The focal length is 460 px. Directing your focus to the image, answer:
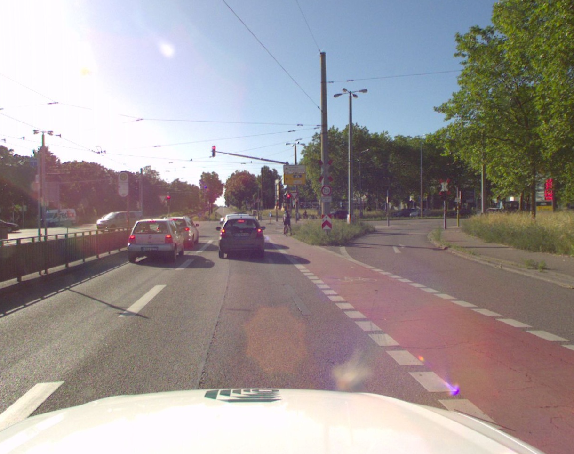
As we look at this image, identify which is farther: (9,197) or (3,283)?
(9,197)

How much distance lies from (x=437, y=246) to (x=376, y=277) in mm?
11882

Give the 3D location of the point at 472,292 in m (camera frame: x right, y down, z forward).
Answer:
(3.50, 1.24, 9.33)

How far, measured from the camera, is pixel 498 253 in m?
17.1

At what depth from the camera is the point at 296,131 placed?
25703mm

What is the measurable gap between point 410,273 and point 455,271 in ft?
4.58

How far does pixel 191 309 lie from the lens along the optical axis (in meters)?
7.40

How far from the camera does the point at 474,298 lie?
29.0ft

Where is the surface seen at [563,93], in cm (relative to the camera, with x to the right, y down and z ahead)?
(1224, -592, 2198)

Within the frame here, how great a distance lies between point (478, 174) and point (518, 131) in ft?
12.9

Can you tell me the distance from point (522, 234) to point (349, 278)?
10.7 m

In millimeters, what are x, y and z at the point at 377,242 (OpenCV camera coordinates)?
(4613, 785, 25049)

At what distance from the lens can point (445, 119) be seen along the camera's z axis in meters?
33.2

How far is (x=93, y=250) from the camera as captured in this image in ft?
49.2

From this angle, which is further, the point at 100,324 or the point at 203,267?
the point at 203,267

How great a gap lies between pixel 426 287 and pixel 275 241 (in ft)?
51.8

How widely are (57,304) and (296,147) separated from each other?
68.4 meters

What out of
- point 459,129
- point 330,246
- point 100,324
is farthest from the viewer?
point 459,129

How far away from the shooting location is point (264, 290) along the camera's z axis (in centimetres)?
944

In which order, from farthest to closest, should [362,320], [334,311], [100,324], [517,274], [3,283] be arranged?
[517,274] → [3,283] → [334,311] → [362,320] → [100,324]

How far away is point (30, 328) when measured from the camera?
19.6 feet

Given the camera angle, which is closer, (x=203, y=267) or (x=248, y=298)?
(x=248, y=298)

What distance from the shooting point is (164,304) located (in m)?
7.78
